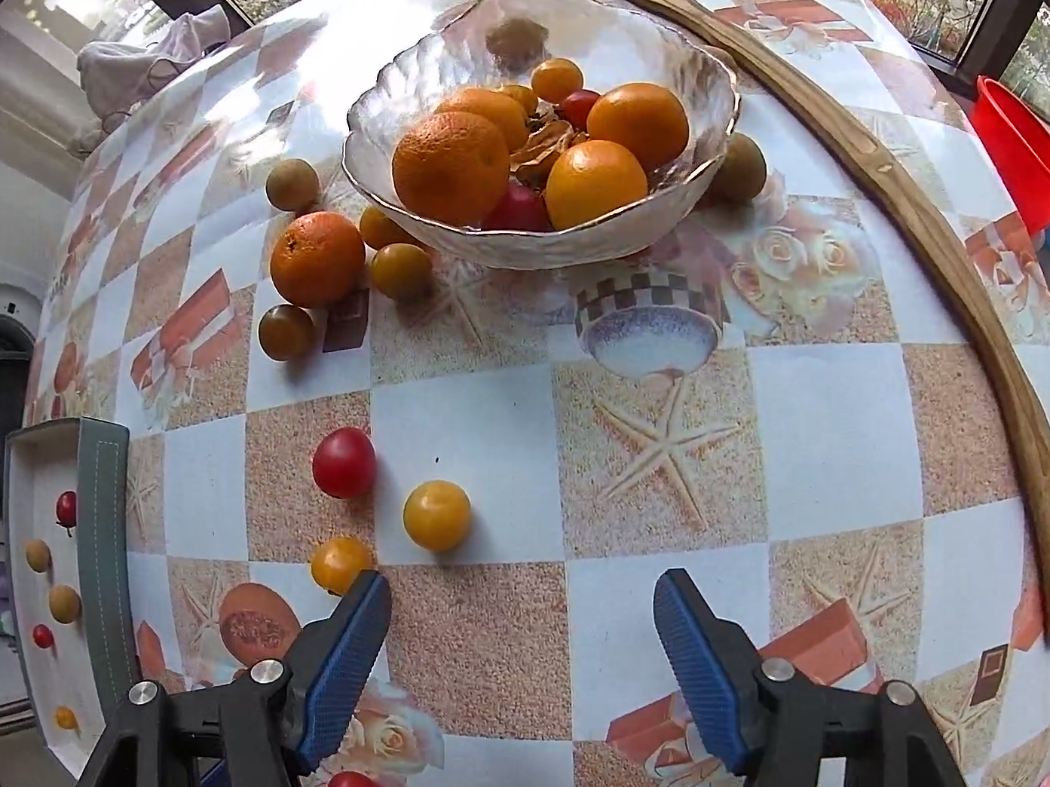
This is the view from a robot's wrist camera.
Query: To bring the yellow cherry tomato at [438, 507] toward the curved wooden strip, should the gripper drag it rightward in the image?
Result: Yes
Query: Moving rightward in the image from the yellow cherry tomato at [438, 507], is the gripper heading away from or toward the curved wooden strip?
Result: Toward
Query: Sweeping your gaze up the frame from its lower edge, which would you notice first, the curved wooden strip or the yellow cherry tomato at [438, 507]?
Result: The yellow cherry tomato
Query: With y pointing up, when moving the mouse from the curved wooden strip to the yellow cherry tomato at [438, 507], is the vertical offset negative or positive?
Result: Negative
